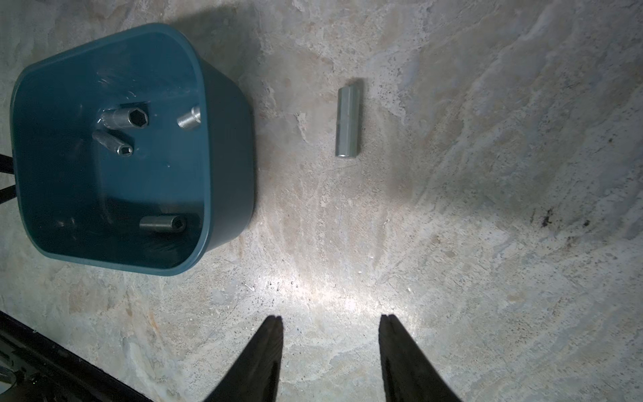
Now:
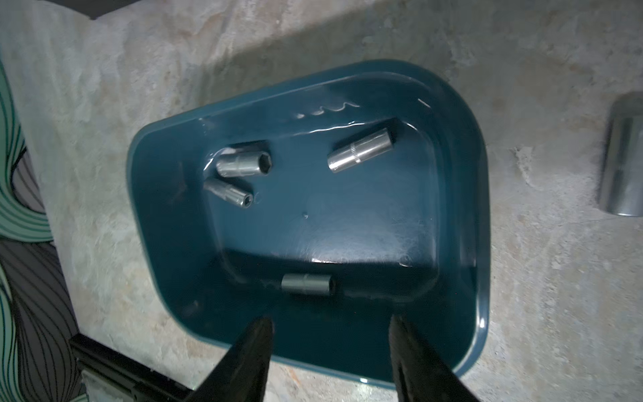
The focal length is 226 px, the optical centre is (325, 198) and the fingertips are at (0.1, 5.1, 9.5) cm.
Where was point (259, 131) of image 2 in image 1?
[136, 92]
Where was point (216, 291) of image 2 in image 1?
[91, 230]
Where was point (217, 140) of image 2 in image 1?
[108, 98]
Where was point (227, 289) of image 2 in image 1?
[102, 228]
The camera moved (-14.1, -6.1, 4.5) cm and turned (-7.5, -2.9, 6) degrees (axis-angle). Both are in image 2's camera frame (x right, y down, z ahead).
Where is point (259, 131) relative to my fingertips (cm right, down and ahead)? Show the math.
In image 1: (136, 92)
Lens distortion: small
Corrected for the turn = (136, 92) rotated by (7.5, 2.9, -6) degrees = (131, 80)
Shift in x = 131 - 259 = -128 px
Pixels from centre = 131 - 325 = -194 px
Depth = (focal length * move right - pixels from centre * move ahead) / shift = (226 * (-14.1) - (-194) * 4.5) / (-128) = (-3186.6 - (-873)) / (-128) = -2313.6 / (-128) = 18.1 cm
Right of the camera ~ -5.3 cm
Down from the camera ~ -5.0 cm
From the fingertips = (right, down, depth) - fingertips = (-5.3, -5.0, 18.1) - (0.1, 5.1, 9.5) = (-5.4, -10.1, 8.6) cm
If I closed now, would that point be between the fingertips? no
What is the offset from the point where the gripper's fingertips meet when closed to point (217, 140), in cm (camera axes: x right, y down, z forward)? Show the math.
In image 1: (108, 98)
Lens distortion: small
Corrected for the turn = (108, 98) rotated by (7.5, 2.9, -6) degrees = (106, 90)
Shift in x = 106 - 217 = -111 px
Pixels from centre = 106 - 325 = -219 px
Depth = (focal length * move right - pixels from centre * move ahead) / shift = (226 * (-14.1) - (-219) * 4.5) / (-111) = (-3186.6 - (-985.5)) / (-111) = -2201.1 / (-111) = 19.8 cm
Right of the camera ~ -9.5 cm
Down from the camera ~ -4.7 cm
From the fingertips = (right, down, depth) - fingertips = (-9.5, -4.7, 19.8) - (0.1, 5.1, 9.5) = (-9.6, -9.8, 10.3) cm
If I closed now, would that point be between the fingertips? no
